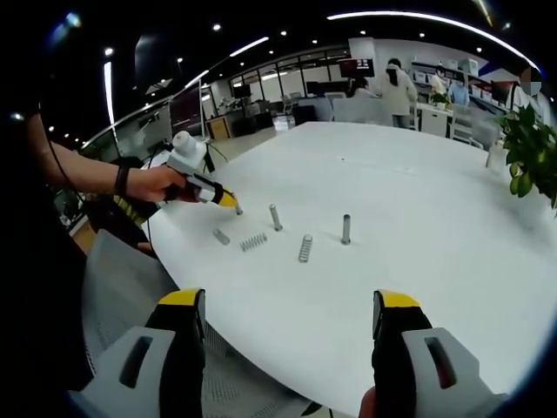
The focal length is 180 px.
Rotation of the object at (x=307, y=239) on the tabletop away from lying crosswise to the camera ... 73 degrees
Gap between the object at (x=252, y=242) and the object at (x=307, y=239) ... 0.072 meters
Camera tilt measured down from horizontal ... 35 degrees
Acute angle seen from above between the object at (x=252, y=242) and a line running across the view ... 28 degrees
